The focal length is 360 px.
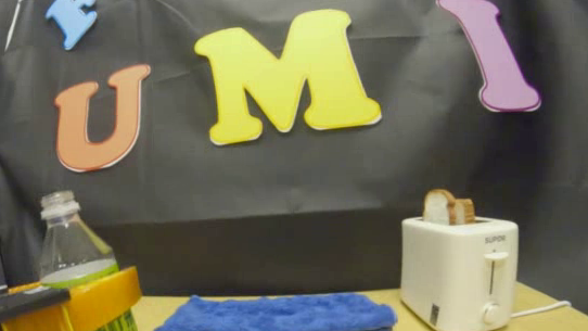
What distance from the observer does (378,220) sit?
0.613 meters

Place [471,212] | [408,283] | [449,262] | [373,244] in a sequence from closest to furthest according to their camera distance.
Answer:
[449,262] < [471,212] < [408,283] < [373,244]

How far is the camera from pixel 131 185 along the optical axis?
27.87 inches

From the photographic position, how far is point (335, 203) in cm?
62.9

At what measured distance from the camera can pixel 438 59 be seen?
62.4 centimetres

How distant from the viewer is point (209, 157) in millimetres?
692

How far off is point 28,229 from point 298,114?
781mm

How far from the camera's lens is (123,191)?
2.323 feet

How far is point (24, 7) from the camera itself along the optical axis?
0.967 meters

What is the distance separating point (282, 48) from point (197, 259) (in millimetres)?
534

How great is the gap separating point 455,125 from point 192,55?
1.894 feet

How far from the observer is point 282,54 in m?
0.708

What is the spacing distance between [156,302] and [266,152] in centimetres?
40.5

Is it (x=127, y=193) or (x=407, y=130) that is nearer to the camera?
(x=407, y=130)

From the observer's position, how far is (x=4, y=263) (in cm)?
69.6

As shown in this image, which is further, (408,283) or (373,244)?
(373,244)

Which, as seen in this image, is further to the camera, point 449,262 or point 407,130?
point 407,130

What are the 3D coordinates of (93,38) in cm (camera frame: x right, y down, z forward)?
(-53.1, -45.8, 84.3)

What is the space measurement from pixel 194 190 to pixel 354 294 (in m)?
0.385

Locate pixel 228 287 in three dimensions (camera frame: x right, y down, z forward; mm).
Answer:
(-123, 271, 640)

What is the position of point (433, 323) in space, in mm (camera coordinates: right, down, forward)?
(206, 217, 401)

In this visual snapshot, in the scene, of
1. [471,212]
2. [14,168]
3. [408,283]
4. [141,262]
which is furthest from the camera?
[14,168]

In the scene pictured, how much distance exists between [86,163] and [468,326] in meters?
0.864
